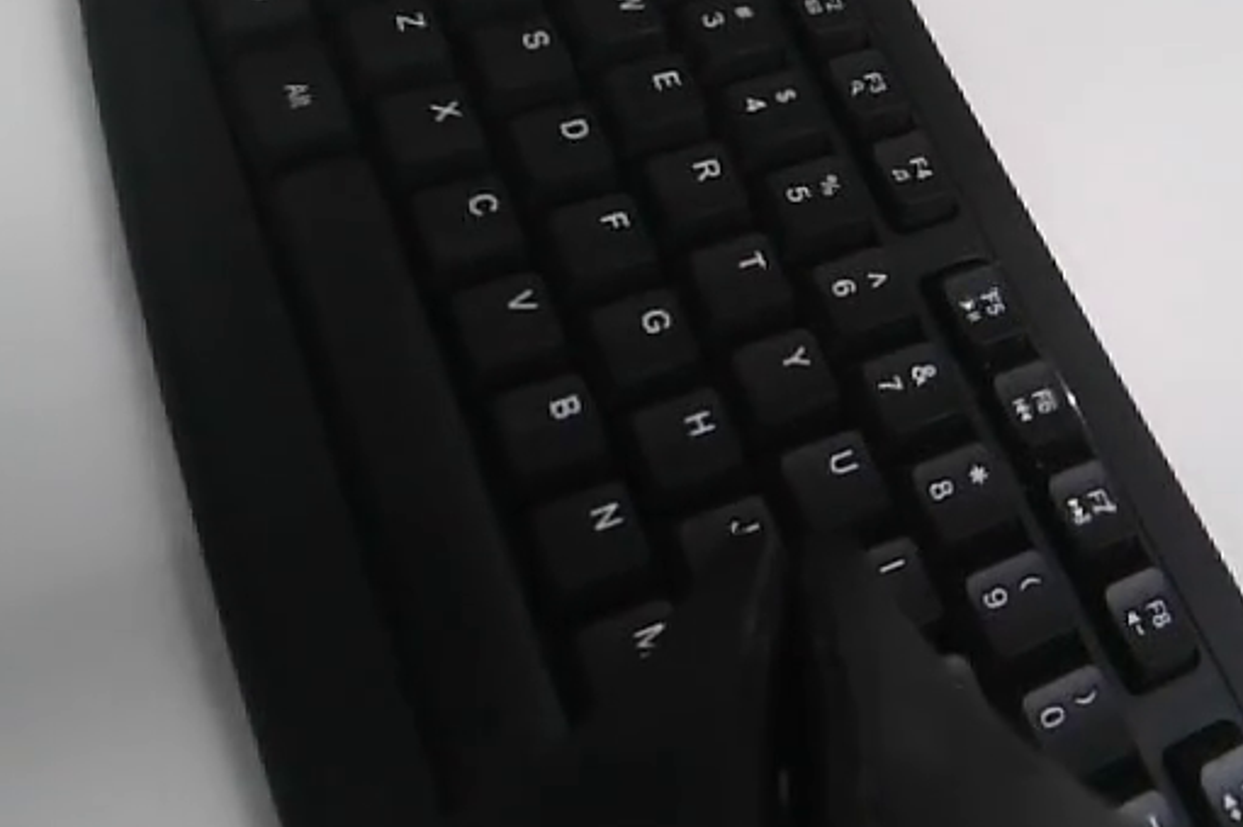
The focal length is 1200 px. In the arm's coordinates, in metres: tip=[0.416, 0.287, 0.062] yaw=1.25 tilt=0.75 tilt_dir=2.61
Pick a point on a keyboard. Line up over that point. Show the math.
Keyboard: at (582, 237)
Spot straight below the gripper: (697, 723)
Error right in the image ≈ -0.021 m
Error up in the image ≈ 0.076 m
Image right, in the arm's axes = (cos(yaw), sin(yaw)) = (cos(1.25), sin(1.25)) = (0.315, 0.949)
Image up, in the arm's axes = (-sin(yaw), cos(yaw)) = (-0.949, 0.315)
Move = error right × image right + error up × image up = -0.021 × (0.315, 0.949) + 0.076 × (-0.949, 0.315) = (-0.079, 0.004) m
Goal = tip + move = (0.416, 0.287) + (-0.079, 0.004) = (0.337, 0.291) m
Length of the move = √((-0.079)² + 0.004²) = 0.079 m
Lined up before moving (within 0.02 m)? 0.079 ≥ 0.02, so no
